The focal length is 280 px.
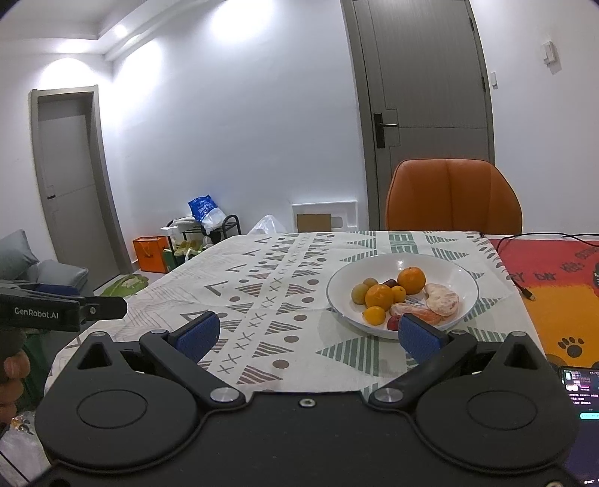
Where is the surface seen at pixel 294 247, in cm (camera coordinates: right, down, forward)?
(-2.9, 0.1, 63.4)

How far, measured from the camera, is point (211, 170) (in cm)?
208.5

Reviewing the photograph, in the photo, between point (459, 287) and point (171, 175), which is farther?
point (171, 175)

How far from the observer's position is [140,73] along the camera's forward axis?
6.290ft

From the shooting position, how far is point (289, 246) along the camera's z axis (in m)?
0.65

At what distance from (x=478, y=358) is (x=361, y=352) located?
24.1 cm

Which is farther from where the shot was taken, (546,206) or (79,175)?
(79,175)

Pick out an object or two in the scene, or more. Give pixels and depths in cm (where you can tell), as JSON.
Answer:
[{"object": "phone", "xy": [580, 390]}, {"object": "white bowl", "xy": [449, 268], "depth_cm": 38.4}, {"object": "red-orange mat", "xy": [554, 285]}]

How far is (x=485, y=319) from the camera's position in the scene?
1.002 ft

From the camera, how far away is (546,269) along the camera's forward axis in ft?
1.26

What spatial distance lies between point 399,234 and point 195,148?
197.6 cm

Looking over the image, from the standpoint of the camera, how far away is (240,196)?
2.10 meters

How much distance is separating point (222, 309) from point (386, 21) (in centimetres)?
194.0

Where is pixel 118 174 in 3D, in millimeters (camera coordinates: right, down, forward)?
(-1956, -748, 2337)

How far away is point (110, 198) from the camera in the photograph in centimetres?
227.1

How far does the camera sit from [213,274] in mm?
543

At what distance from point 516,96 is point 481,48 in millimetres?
565

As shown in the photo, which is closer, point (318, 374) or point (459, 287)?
point (318, 374)
